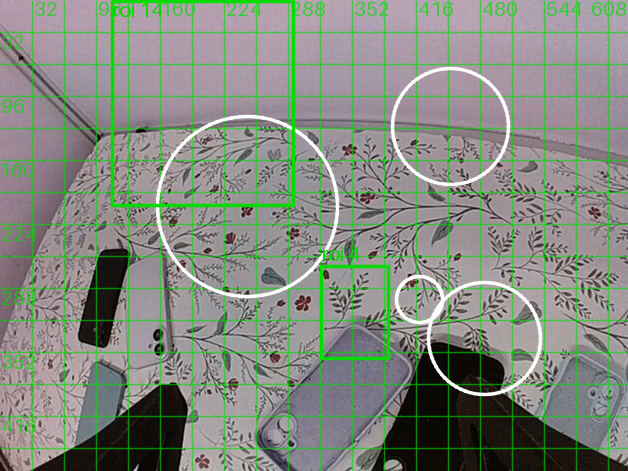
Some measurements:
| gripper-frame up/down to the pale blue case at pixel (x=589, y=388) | 5 inches down |
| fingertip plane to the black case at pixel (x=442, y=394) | 4 inches |
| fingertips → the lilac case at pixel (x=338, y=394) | 8 inches |
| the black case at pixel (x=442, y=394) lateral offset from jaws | 4 inches right |
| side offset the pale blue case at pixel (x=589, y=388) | 9 inches right |
